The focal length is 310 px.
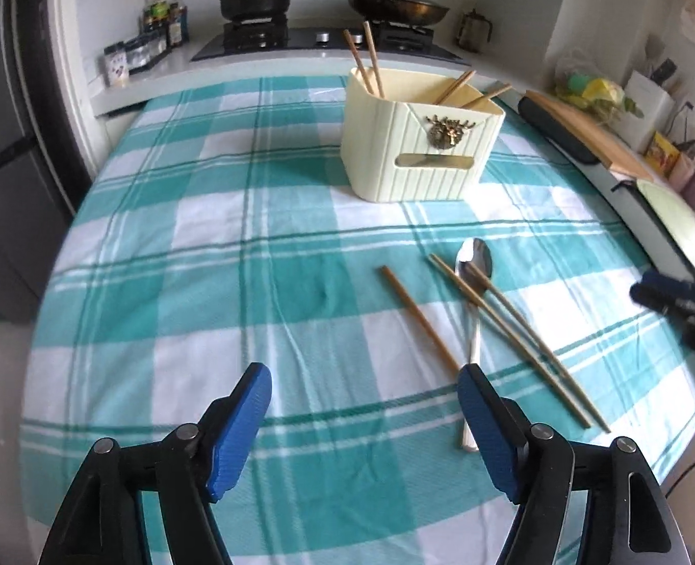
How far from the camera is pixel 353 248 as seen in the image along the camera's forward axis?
0.306m

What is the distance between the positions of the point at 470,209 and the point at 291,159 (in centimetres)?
23.9

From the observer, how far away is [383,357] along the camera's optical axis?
0.241 meters

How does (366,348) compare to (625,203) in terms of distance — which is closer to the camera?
(366,348)

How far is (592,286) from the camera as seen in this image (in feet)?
1.012

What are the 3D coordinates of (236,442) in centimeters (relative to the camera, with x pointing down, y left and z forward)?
(4.6, 3.3, 7.9)

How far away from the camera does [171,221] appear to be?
0.309m

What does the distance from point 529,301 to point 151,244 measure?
1.318 feet

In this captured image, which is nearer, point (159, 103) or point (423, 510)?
point (423, 510)

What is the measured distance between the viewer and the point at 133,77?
0.521m

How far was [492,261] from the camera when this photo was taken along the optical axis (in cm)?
29.4

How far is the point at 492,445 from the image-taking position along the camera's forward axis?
0.075 metres

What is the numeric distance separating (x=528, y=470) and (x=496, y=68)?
110.4cm

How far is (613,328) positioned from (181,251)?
49.0 centimetres

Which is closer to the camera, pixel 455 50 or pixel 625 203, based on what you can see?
pixel 625 203

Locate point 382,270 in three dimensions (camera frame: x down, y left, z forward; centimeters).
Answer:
(-1.1, -3.2, 29.0)

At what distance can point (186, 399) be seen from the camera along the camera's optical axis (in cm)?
20.4

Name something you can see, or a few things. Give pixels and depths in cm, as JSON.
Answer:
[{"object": "cream holder", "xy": [416, 153], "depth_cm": 30.3}, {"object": "single chopstick", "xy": [419, 318], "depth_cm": 26.1}]
